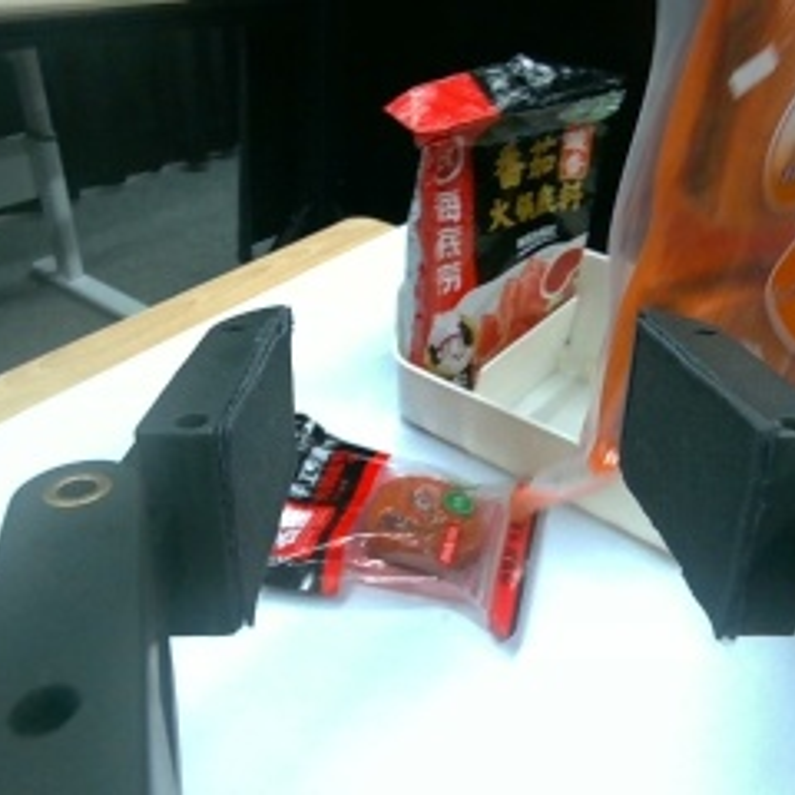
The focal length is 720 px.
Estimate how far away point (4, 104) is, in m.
1.97
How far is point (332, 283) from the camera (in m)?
0.61
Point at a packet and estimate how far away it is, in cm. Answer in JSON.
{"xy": [501, 124], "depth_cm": 37.5}
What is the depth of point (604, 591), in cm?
36.3
